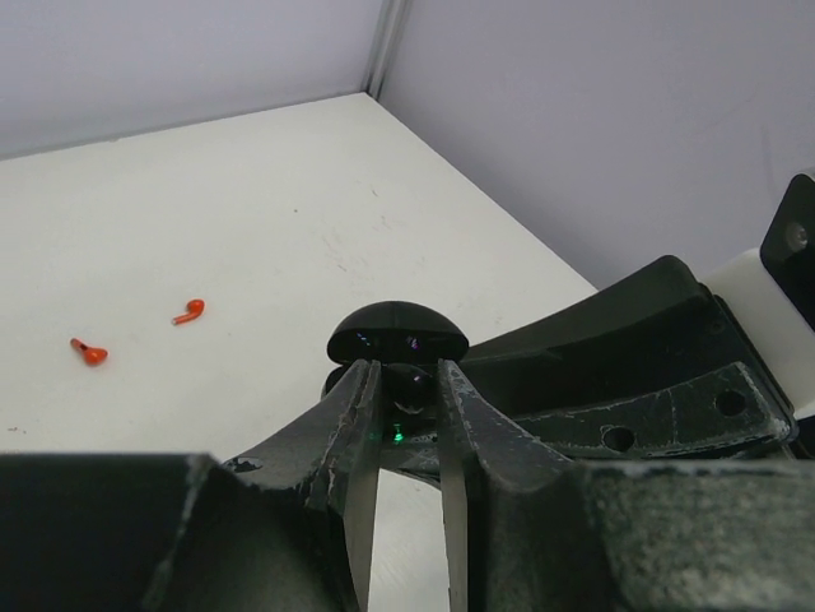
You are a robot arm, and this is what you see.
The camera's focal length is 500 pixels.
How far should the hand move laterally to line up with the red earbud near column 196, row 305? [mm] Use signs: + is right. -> -197
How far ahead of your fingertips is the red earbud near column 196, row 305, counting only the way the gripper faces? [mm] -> 213
